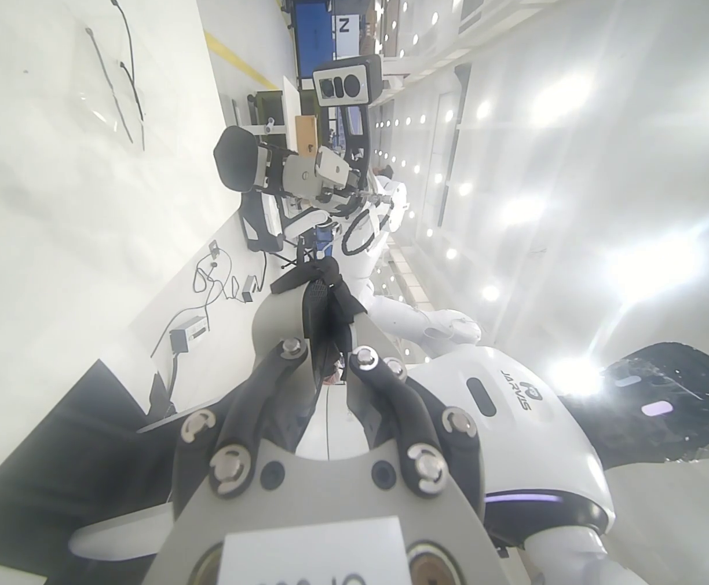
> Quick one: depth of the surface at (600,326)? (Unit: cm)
Approximately 392.9 cm.
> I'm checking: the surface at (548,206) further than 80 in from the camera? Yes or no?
Yes.
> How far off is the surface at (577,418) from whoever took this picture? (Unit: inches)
20.5 in from the camera.
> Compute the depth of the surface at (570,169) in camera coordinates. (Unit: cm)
406.5 cm.
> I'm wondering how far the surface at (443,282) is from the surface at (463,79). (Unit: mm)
Close to 4156 mm.
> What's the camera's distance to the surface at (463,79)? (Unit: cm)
The depth is 541.2 cm.
